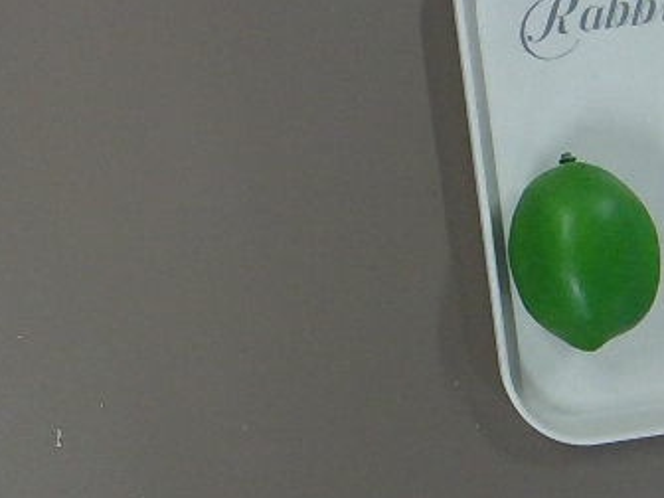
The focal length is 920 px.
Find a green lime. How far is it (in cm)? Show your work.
Position in the image: (585, 257)
Endpoints: (522, 194), (643, 315)
Size in pixels = sqrt((643 - 522)**2 + (315 - 194)**2) = 171 px
True size ~ 6.2 cm
Depth = focal length * true size / size in pixels = 920 * 6.2 / 171 = 33.4 cm
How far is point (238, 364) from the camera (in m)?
0.377
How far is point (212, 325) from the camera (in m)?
0.376
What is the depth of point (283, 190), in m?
0.378
